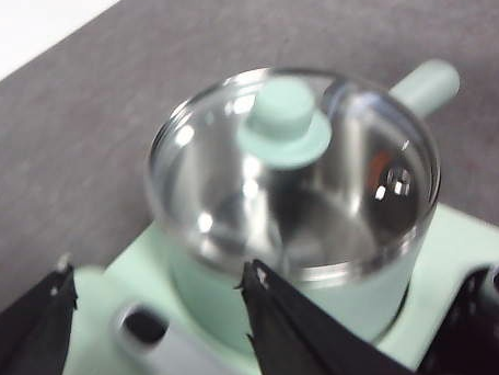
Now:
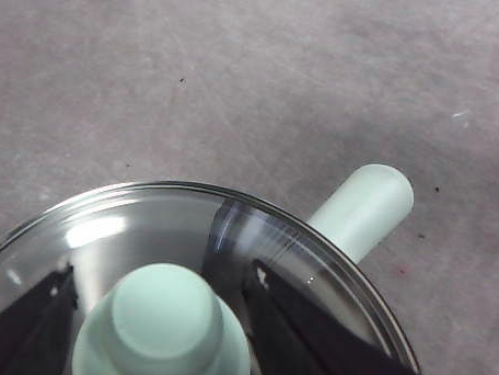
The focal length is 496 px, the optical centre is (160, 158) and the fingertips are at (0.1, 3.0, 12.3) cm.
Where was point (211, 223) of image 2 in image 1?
[320, 95]
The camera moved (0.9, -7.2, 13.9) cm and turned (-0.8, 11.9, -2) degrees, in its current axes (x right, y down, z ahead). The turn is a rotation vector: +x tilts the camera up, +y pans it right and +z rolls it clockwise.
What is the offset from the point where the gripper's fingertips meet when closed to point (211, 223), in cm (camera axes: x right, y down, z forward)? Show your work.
Match in image 1: (320, 95)
Lens distortion: small
With the camera's turn undone = (320, 95) rotated by (0.8, -11.9, 2) degrees = (214, 94)
Disparity in y = 94 - 223 = -129 px
Pixels from centre = 94 - 158 = -64 px
Depth = (focal length * move down - pixels from centre * move ahead) / disparity = (496 * (-7.2) - (-64) * 13.9) / (-129) = (-3571.2 - (-889.6)) / (-129) = -2681.6 / (-129) = 20.8 cm
Right of the camera = (x - centre x) * depth / focal length = (211 - 160) * 20.8 / 496 = 2.1 cm
Down from the camera = (y - centre y) * depth / focal length = (223 - 158) * 20.8 / 496 = 2.7 cm
From the fingertips = (right, down, depth) - fingertips = (2.1, 2.7, 20.8) - (0.1, 3.0, 12.3) = (2.0, -0.3, 8.5) cm
Between the fingers? no
